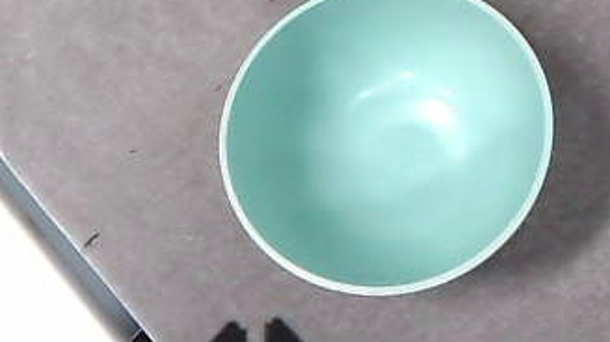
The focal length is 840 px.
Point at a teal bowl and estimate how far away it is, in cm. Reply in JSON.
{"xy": [385, 138], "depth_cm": 35.7}
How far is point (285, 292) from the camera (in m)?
0.35
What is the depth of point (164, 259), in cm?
37.2
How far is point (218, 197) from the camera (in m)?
0.37
